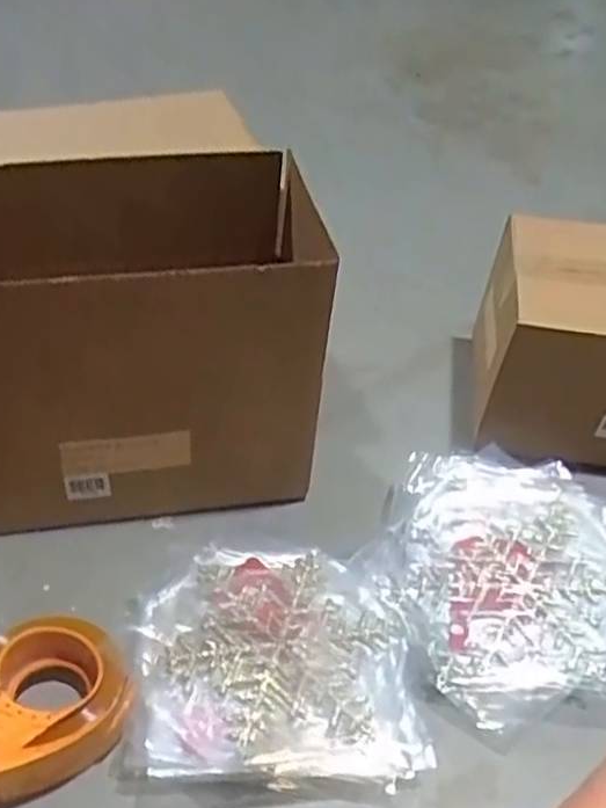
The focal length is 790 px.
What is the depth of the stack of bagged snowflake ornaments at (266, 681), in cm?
64.2
